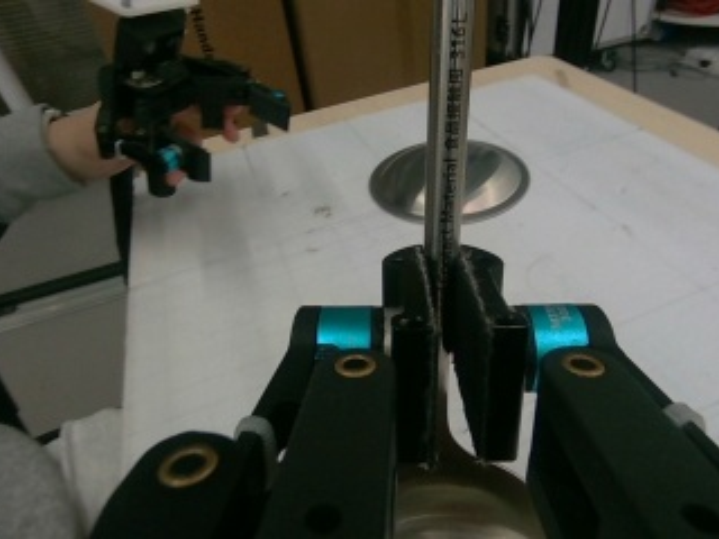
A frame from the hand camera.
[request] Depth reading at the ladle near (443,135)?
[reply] Approximately 0.090 m.
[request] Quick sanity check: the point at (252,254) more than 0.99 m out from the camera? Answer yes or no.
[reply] No
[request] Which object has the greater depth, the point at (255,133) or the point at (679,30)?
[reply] That would be the point at (679,30).
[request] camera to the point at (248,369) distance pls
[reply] That's 0.313 m.
